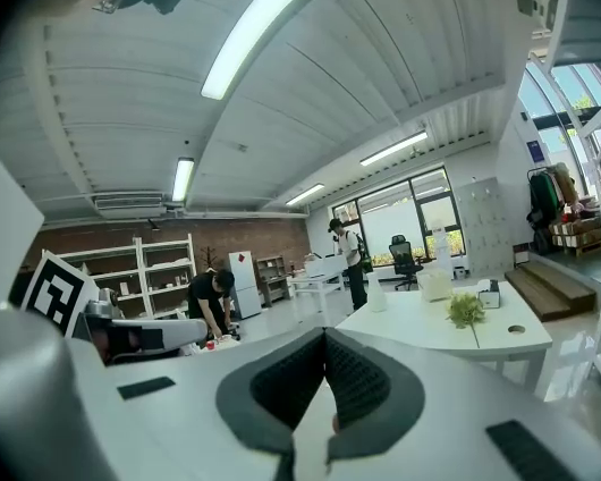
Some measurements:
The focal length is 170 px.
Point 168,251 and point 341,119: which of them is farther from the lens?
point 168,251

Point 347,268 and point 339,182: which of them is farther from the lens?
point 339,182

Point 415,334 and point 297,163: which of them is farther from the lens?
point 297,163

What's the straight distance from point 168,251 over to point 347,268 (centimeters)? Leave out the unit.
374

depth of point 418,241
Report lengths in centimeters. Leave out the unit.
369

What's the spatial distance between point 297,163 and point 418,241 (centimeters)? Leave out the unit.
343

